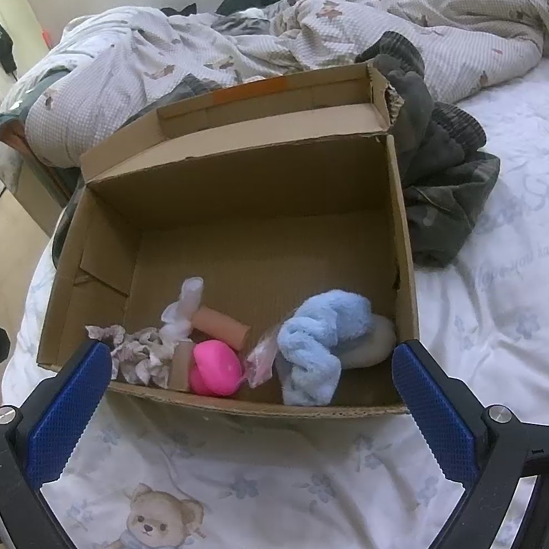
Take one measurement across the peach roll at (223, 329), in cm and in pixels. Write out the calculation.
Actual size ≈ 5.3 cm
Edge pixels: (193, 314), (245, 340)
Apparent size = √((245 − 193)² + (340 − 314)²) = 58 px
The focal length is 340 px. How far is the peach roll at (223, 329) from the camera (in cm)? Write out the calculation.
Distance from the camera = focal length × actual size ÷ apparent size = 340 × 5.3 ÷ 58 = 31.1 cm
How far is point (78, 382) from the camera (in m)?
0.09
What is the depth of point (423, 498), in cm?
16.4
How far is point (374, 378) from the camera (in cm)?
23.9
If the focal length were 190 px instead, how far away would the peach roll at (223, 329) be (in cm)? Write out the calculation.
Distance from the camera = focal length × actual size ÷ apparent size = 190 × 5.3 ÷ 58 = 17.4 cm
